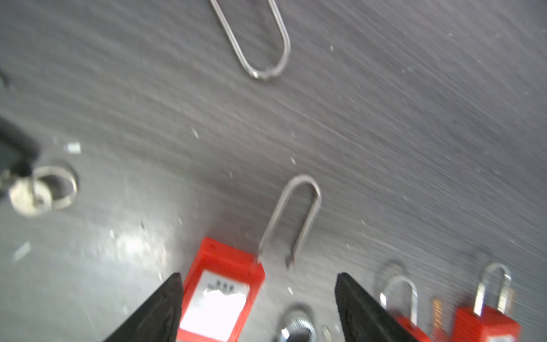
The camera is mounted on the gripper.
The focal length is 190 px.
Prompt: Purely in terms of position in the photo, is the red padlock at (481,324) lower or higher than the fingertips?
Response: Lower.

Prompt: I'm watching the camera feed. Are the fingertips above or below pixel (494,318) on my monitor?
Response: Above.

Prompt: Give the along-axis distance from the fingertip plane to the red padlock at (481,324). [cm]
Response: Approx. 2.0 cm.

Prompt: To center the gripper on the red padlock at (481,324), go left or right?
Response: Right.

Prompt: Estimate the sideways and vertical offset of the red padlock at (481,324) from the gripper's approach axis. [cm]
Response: 17.4 cm to the right, 7.9 cm down.

